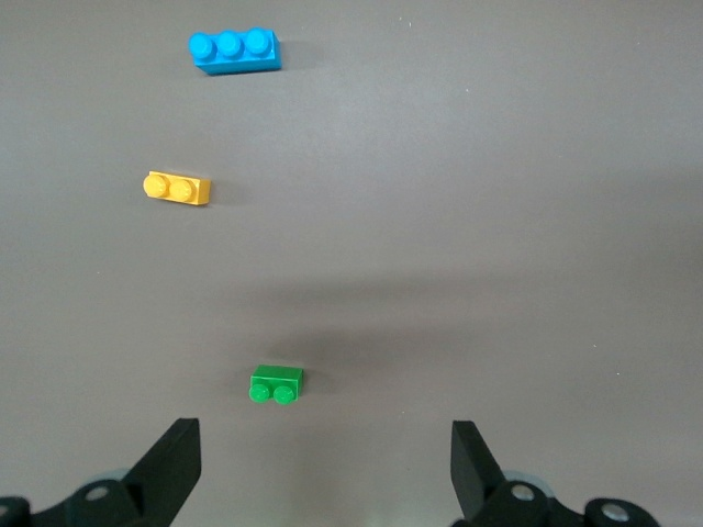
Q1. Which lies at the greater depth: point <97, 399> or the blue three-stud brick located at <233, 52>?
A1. That would be point <97, 399>.

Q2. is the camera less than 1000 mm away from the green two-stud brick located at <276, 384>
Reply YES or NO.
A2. YES

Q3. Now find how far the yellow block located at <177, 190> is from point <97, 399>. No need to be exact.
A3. Around 339 mm, point to point.

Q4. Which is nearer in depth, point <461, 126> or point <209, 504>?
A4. Point <461, 126> is in front.

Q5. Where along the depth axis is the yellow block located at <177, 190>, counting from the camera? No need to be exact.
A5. Close to 502 mm.

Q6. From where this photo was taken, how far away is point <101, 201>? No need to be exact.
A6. 553 mm, roughly.

